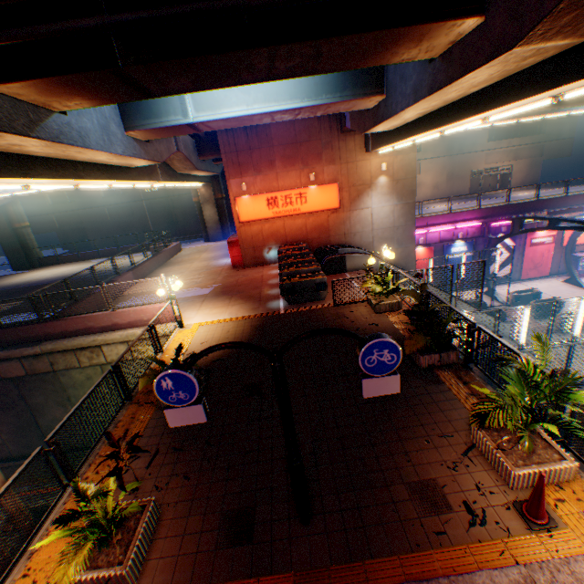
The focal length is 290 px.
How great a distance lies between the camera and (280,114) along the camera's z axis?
11352 mm

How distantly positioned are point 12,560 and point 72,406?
11.2 meters

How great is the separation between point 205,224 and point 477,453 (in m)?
32.0

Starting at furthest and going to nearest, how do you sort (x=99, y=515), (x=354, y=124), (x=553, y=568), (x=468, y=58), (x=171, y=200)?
(x=171, y=200)
(x=354, y=124)
(x=468, y=58)
(x=99, y=515)
(x=553, y=568)

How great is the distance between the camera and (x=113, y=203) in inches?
1631

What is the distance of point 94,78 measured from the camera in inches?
234

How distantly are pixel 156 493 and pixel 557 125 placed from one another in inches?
2395

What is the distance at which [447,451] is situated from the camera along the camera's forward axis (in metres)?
5.57

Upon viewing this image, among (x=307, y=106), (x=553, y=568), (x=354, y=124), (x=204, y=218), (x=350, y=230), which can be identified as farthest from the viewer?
(x=204, y=218)

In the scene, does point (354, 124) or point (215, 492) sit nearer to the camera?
point (215, 492)

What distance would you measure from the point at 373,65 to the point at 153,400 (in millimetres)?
10688

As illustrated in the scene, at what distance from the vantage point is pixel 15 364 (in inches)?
516

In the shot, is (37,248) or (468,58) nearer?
(468,58)

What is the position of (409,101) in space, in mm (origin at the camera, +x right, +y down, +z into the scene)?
(3639, -5905, 9062)

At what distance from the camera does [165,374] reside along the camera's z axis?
3617mm

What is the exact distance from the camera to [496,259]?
21.6 meters

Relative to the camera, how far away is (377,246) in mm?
20609

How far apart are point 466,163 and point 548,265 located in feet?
76.3

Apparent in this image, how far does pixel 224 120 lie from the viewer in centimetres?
1105

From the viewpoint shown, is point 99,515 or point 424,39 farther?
point 424,39

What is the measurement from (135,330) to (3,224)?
31391 mm

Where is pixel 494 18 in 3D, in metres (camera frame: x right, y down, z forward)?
(3.79, -5.12, 5.47)

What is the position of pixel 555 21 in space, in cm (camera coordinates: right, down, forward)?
(421, -433, 467)
